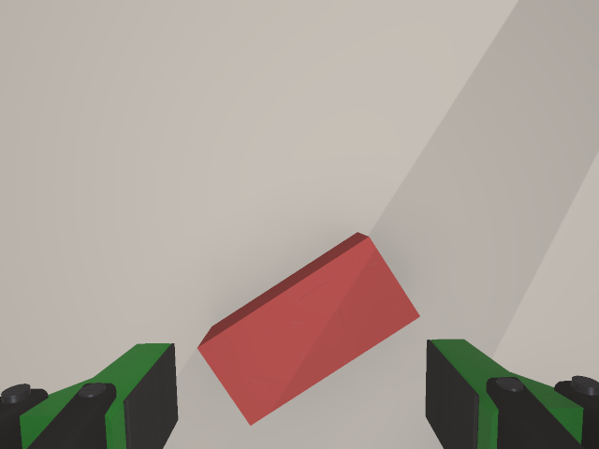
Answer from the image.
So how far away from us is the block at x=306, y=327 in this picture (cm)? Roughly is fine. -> 13 centimeters.
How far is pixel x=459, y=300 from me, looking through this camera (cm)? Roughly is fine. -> 16 centimeters.
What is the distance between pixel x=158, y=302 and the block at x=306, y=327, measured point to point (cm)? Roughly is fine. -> 7 centimeters.
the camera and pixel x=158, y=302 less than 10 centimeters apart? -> No.
